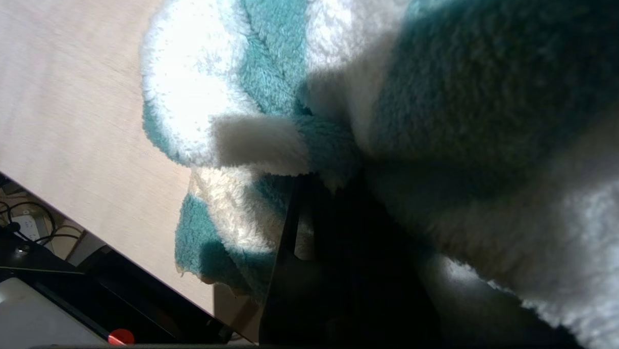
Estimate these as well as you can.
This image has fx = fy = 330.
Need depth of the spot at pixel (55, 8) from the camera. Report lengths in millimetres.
Depth: 120mm.
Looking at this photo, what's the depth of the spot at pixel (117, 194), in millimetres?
I'd estimate 136mm.
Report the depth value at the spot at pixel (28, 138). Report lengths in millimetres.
Its depth is about 132mm.
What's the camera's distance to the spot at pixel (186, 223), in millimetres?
That's 133mm.
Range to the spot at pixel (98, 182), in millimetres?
135mm from the camera.
